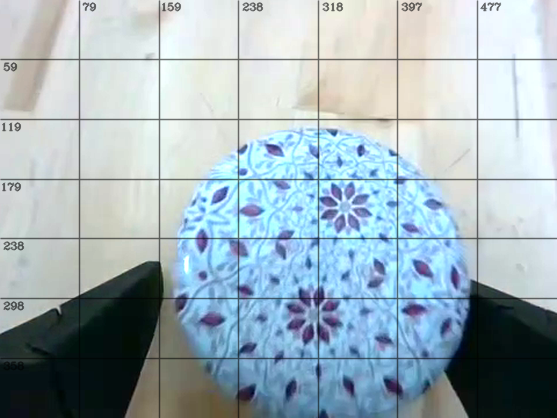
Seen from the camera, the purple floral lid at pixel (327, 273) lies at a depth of 8 cm.
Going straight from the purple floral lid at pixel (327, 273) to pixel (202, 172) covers 7 cm.
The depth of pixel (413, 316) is 8 cm.
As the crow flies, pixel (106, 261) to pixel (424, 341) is 10 cm.
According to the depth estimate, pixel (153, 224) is 13 cm from the camera.
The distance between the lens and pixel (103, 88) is 14 cm.
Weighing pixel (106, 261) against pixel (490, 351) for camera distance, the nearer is pixel (490, 351).
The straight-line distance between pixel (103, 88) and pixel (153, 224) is 6 cm.
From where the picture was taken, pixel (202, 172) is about 14 cm away.
